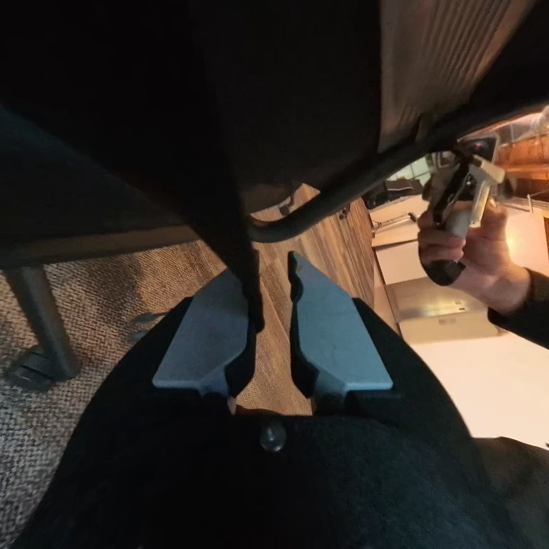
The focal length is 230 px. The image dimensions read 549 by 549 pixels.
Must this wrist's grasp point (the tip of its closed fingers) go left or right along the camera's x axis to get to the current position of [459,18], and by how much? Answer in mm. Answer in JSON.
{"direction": "right", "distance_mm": 84}

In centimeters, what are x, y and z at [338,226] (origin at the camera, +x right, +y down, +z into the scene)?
(80.4, -60.4, 287.1)

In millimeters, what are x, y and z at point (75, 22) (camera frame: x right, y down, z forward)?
(-34, -43, 40)

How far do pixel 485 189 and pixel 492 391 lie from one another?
2.39m

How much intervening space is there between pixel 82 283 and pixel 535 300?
0.72 meters

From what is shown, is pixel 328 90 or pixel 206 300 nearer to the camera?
pixel 206 300

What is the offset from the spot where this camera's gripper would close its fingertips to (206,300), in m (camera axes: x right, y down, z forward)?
(-0.027, 0.026, -0.059)

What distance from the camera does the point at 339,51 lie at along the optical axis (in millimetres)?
93

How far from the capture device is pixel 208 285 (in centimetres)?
10.2

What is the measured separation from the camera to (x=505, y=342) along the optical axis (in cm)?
219.3

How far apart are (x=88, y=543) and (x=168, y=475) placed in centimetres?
1.3

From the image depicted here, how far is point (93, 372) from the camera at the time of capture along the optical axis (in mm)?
424

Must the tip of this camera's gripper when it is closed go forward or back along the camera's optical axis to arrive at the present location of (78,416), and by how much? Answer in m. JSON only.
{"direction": "forward", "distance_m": 0.239}

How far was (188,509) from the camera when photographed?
1.59 inches

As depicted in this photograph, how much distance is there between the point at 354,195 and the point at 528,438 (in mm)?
2231

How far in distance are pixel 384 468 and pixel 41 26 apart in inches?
4.01

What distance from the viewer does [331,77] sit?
0.11 m

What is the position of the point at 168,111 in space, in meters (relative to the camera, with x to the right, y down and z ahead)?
(-0.016, -0.024, 0.034)

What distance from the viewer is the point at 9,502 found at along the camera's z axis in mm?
310

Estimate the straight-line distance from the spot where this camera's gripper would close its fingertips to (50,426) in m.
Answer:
0.48

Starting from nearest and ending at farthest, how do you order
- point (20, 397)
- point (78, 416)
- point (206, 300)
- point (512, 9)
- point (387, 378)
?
point (387, 378) → point (206, 300) → point (512, 9) → point (20, 397) → point (78, 416)

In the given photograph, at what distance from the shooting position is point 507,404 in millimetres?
1689

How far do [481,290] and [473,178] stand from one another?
0.16m

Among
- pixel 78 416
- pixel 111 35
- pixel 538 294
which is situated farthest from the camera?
pixel 78 416

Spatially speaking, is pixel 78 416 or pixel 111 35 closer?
pixel 111 35

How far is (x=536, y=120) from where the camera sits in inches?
133.40

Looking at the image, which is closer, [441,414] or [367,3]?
[441,414]
